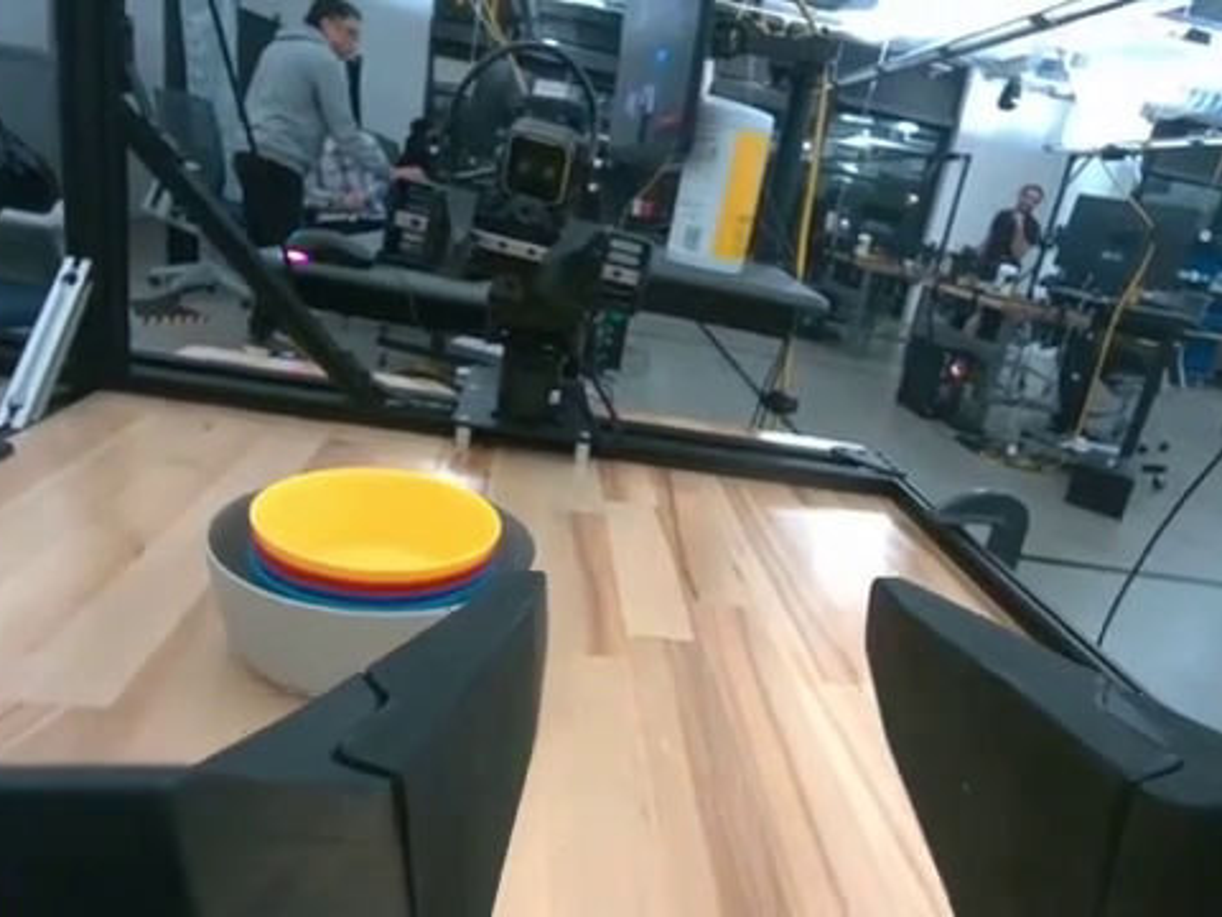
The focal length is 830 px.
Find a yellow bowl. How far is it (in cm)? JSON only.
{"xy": [367, 526], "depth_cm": 42.9}
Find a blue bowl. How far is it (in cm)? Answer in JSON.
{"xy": [301, 594], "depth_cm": 35.2}
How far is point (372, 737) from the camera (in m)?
0.063
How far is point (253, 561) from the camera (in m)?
0.361
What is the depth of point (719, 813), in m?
0.357
